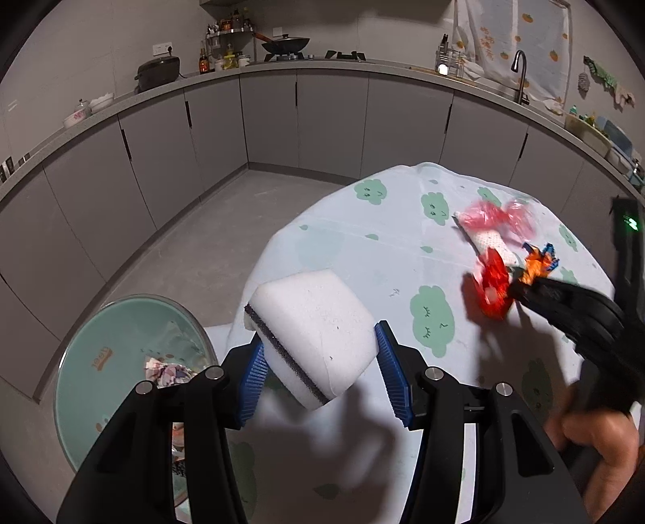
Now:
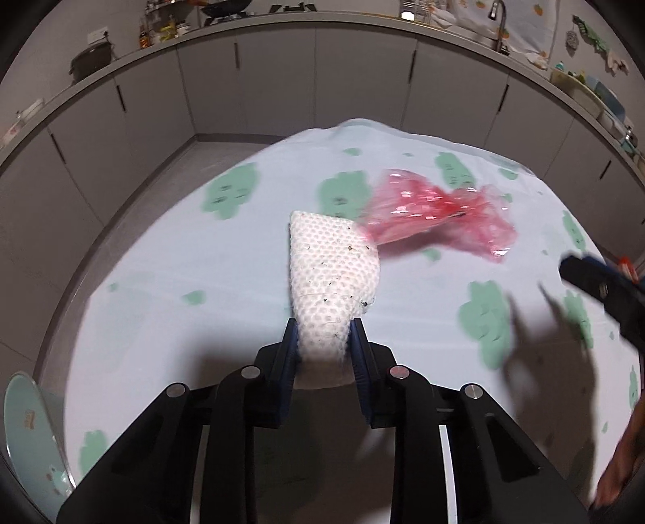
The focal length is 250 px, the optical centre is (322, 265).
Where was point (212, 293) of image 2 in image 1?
[382, 236]
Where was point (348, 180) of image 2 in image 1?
[434, 196]
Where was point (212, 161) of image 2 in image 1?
[265, 189]
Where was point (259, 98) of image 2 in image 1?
[314, 136]
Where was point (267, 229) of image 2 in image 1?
[402, 213]
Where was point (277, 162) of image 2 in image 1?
[393, 181]
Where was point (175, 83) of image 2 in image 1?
[236, 110]
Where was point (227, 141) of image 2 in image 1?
[278, 172]
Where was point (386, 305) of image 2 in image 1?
[466, 252]
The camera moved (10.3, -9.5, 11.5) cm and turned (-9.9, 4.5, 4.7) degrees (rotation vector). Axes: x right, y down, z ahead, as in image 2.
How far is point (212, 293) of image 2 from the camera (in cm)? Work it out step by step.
Match in image 1: (382, 236)
Lens distortion: too large to triangulate
Estimated depth ≈ 13.6 cm
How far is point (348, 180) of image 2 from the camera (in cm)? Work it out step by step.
Match in image 1: (434, 196)
Lens distortion: too large to triangulate
Estimated depth ≈ 19.4 cm
